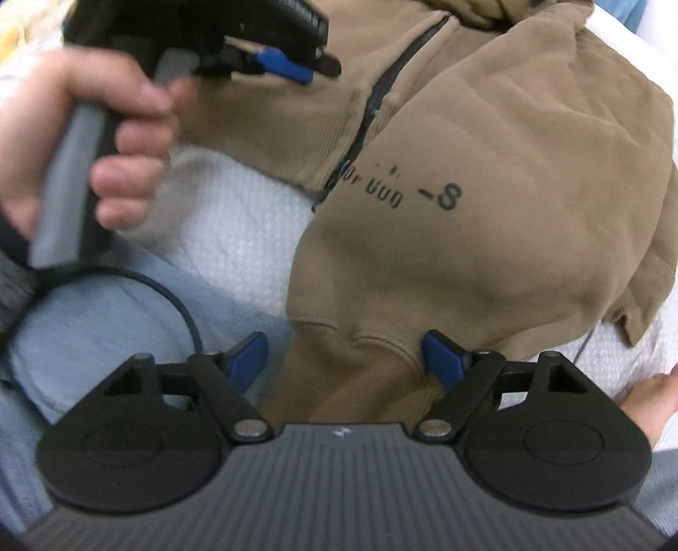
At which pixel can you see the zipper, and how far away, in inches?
[369, 115], 7.1 inches
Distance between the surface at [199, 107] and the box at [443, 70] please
Not in the image
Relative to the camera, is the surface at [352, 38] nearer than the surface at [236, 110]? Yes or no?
No
